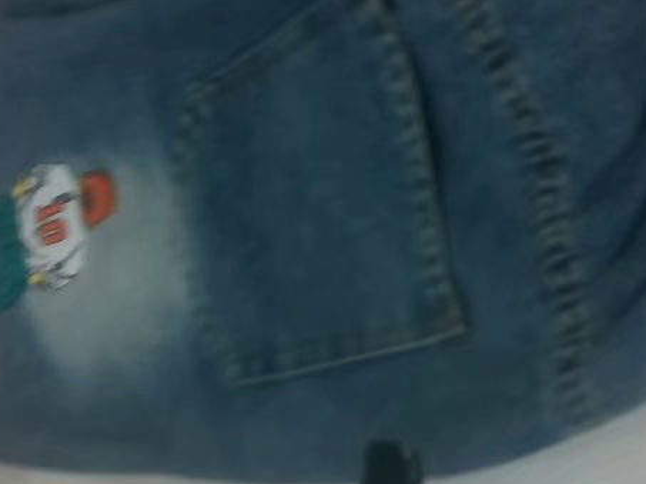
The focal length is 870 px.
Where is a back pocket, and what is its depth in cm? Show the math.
Pixel: (321, 267)
Edges: (275, 32), (341, 363)
Size in the image = sqrt((341 - 275)^2 + (363 - 32)^2) = 338 px
Real size ≈ 12.3 cm
Depth = focal length * real size / size in the image = 870 * 12.3 / 338 = 31.7 cm
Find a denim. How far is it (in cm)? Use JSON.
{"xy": [387, 179], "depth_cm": 29.0}
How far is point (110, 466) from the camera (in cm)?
42.5
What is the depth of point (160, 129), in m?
0.373
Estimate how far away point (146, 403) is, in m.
0.397
